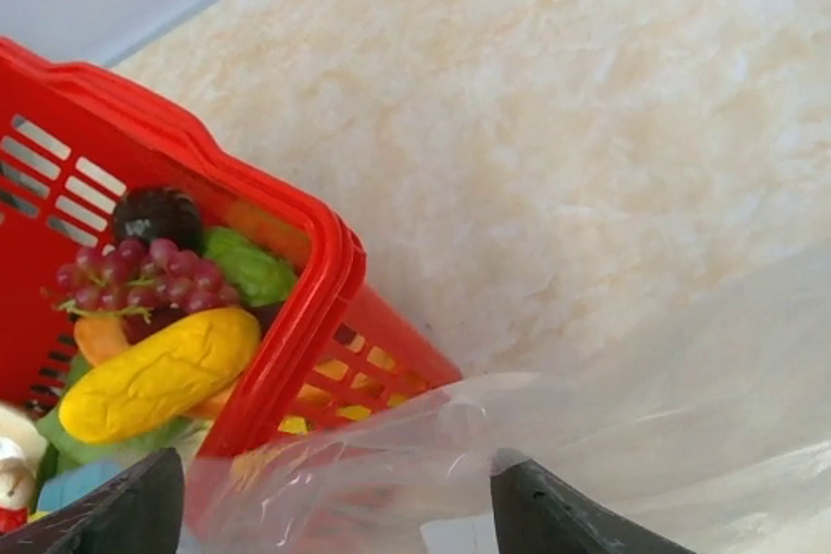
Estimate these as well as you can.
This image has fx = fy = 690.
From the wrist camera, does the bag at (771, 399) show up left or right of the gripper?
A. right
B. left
A.
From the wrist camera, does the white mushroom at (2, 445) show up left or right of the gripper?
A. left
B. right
A.
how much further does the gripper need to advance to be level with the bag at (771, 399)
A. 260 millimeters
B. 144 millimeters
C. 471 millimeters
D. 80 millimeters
B.
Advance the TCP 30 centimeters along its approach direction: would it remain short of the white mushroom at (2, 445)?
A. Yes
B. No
B.
